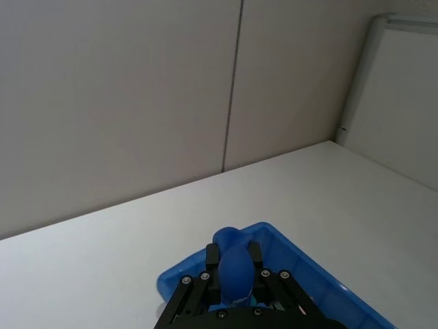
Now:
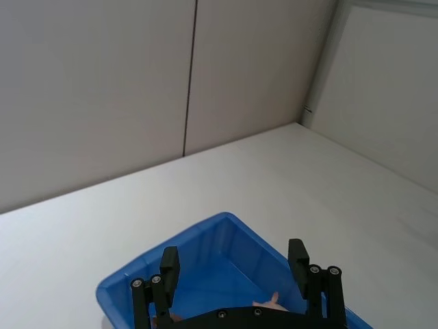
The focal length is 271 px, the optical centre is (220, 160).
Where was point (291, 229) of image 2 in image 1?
[326, 242]
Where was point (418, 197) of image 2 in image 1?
out of view
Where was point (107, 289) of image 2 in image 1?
[165, 281]
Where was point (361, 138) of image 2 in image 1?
[399, 155]
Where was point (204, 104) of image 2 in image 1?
[243, 124]
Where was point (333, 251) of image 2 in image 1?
[367, 265]
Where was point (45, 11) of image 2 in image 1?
[120, 54]
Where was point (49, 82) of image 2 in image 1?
[118, 109]
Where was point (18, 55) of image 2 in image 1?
[98, 89]
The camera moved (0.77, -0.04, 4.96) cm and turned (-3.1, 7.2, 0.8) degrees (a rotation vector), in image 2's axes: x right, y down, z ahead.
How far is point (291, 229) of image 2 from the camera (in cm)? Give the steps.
In image 1: (326, 242)
Lens distortion: small
With the camera's turn undone = (326, 242) rotated by (3.1, -7.2, -0.8) degrees = (288, 222)
Disparity in y = 222 − 229 = -7 px, too small to triangulate
Depth ≈ 43.8 cm
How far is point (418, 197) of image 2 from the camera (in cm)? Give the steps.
In image 1: out of view, so can't triangulate
Depth ≈ 58.0 cm
